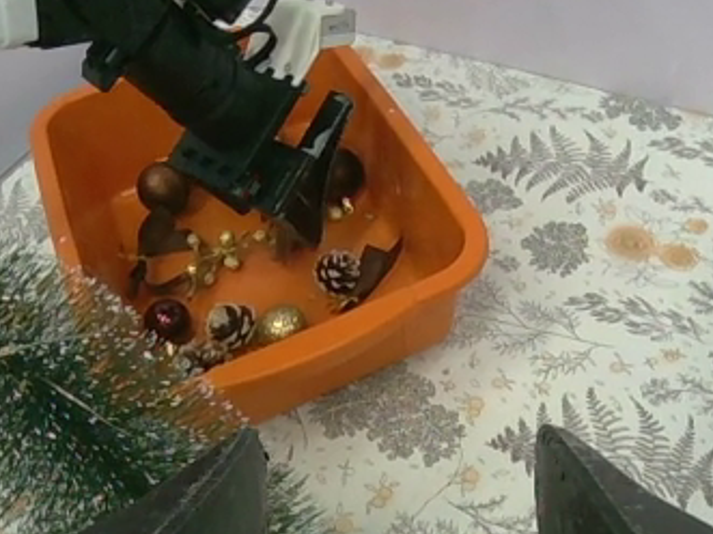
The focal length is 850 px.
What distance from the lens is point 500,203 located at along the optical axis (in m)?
0.749

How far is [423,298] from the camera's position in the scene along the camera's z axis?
550 millimetres

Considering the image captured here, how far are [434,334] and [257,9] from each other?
1.512 ft

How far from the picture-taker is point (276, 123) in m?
0.588

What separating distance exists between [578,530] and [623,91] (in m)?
0.772

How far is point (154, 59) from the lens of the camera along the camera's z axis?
1.686 feet

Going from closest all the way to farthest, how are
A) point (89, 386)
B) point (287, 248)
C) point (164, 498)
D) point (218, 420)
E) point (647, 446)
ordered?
1. point (164, 498)
2. point (89, 386)
3. point (218, 420)
4. point (647, 446)
5. point (287, 248)

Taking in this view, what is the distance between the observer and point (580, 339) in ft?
2.089

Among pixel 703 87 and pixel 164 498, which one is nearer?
pixel 164 498

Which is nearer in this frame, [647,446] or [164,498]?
[164,498]

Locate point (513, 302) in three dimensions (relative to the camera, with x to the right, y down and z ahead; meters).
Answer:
(0.126, 0.029, 0.672)

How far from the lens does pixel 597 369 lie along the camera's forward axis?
2.020 ft

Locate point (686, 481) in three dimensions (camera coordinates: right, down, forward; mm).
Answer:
(221, 143, 544)

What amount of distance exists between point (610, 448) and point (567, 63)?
0.420 m

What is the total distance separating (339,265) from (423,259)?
68 mm

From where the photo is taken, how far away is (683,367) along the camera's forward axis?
60.5 cm

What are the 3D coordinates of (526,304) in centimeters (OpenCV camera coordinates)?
(13.6, 3.0, 66.8)

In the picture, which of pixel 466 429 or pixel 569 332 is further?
pixel 569 332

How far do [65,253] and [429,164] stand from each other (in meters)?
0.276

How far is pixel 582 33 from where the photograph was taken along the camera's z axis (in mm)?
801

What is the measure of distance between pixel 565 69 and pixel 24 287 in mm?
654

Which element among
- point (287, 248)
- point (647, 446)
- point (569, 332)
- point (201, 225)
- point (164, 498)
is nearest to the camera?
point (164, 498)

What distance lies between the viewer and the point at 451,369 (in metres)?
0.638
